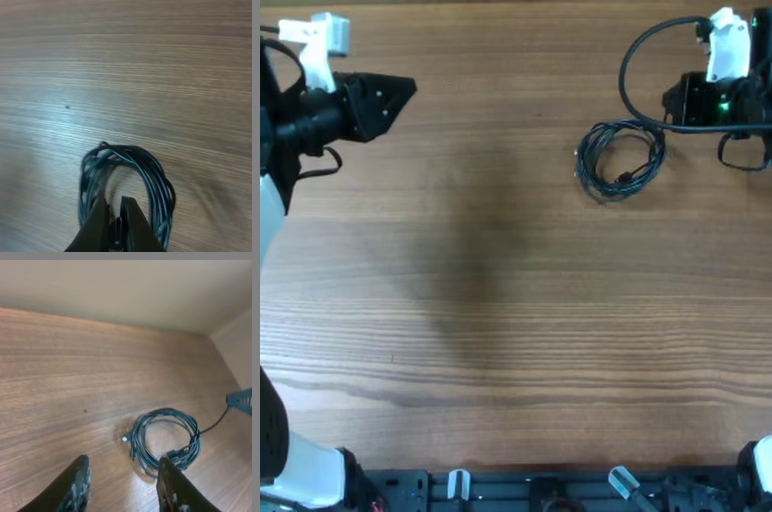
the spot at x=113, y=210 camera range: 25.9 centimeters
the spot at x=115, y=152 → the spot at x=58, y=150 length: 9.5 centimeters
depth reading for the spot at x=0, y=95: 36.4 centimeters
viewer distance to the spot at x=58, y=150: 30.3 centimeters
